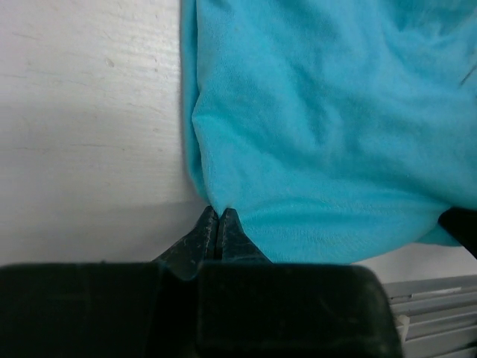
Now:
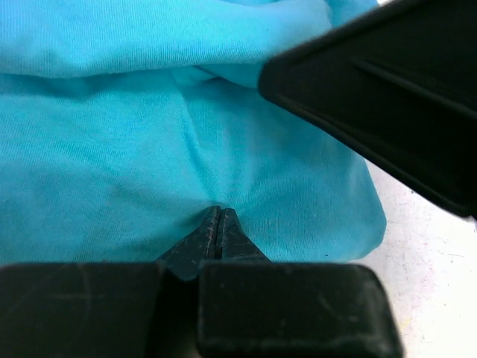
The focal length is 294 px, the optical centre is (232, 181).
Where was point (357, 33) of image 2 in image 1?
moved
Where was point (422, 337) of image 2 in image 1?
out of view
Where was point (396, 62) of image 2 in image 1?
out of view
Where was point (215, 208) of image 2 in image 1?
moved
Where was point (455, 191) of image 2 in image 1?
out of view
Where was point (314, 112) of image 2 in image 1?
moved
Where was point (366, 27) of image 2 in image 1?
moved
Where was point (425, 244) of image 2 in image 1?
out of view
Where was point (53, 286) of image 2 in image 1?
on the gripper
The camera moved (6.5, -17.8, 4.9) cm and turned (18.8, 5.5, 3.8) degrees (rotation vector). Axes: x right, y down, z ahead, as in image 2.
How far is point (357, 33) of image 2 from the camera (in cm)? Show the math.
In image 1: it moved, so can't triangulate
Depth by eye: about 8.8 cm
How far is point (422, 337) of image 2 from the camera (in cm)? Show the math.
In image 1: out of view, so can't triangulate
Depth by eye: about 23.5 cm
